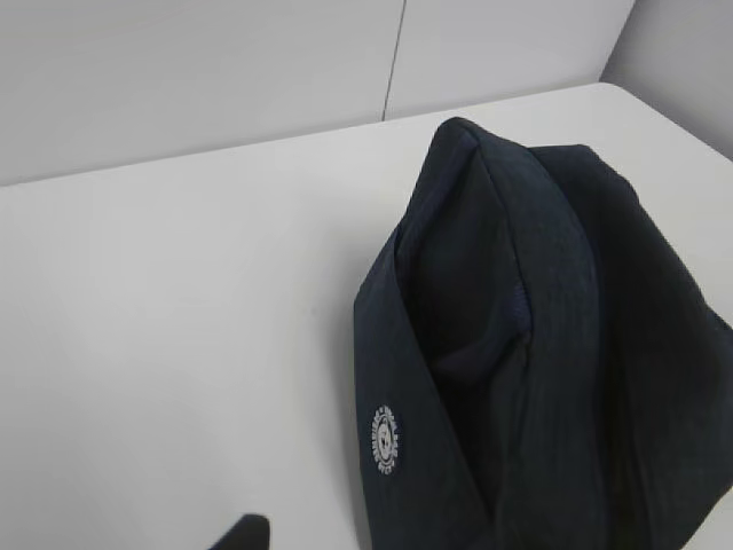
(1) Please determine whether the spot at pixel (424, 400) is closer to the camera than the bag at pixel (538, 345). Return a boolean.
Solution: False
